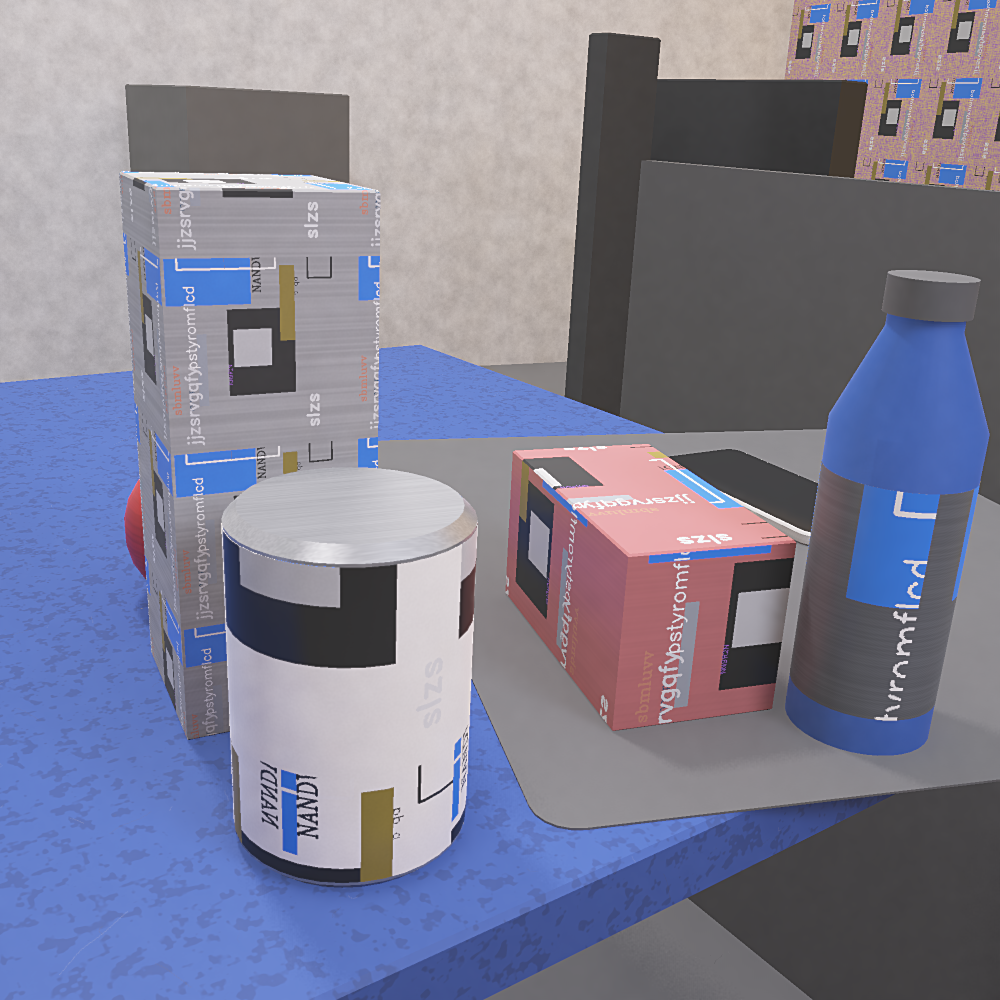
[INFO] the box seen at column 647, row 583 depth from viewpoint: 39.4 centimeters.
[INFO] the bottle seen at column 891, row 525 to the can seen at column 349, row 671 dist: 19.7 centimeters.
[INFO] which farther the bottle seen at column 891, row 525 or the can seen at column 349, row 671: The bottle.
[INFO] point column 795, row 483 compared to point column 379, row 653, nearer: Point column 379, row 653.
